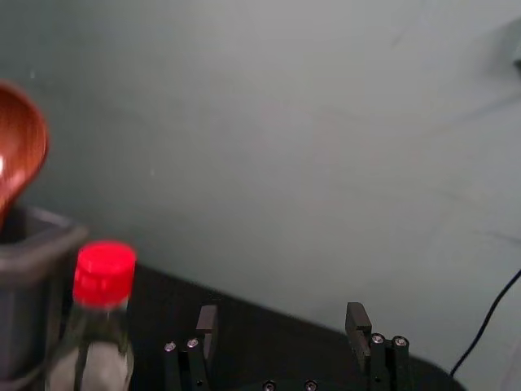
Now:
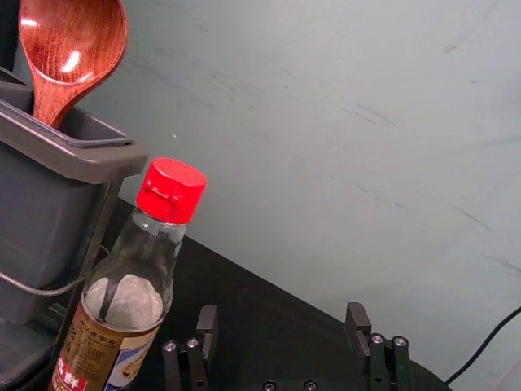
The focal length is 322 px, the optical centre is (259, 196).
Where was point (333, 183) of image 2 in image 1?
[312, 187]
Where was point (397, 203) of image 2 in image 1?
[378, 194]
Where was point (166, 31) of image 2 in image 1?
[123, 74]
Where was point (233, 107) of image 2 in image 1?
[201, 133]
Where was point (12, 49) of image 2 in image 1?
out of view
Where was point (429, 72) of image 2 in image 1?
[381, 64]
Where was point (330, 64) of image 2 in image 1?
[285, 74]
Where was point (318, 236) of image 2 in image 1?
[309, 240]
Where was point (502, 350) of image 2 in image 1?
[510, 316]
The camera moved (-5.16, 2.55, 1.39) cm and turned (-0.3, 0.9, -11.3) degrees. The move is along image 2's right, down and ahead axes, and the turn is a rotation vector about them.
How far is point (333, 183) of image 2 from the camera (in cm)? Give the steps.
Same point in image 1: (312, 187)
Lens distortion: small
With the camera's turn undone = (312, 187) rotated by (0.3, -0.9, 11.3) degrees = (308, 195)
Parallax in x = 308 - 333 = -25 px
Pixels from centre = 308 - 259 = 49 px
Depth = (focal length * move right - pixels from centre * move ahead) / parallax = (322 * (-5.16) - 49 * 1.39) / (-25) = (-1661.52 - 68.11) / (-25) = -1729.63 / (-25) = 69.2 cm
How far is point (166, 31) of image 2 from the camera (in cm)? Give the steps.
Same point in image 1: (123, 74)
Lens distortion: small
With the camera's turn undone = (123, 74) rotated by (0.3, -0.9, 11.3) degrees = (144, 46)
Parallax in x = 144 - 166 = -22 px
Pixels from centre = 144 - 259 = -115 px
Depth = (focal length * move right - pixels from centre * move ahead) / parallax = (322 * (-5.16) - (-115) * 1.39) / (-22) = (-1661.52 - (-159.85)) / (-22) = -1501.67 / (-22) = 68.3 cm
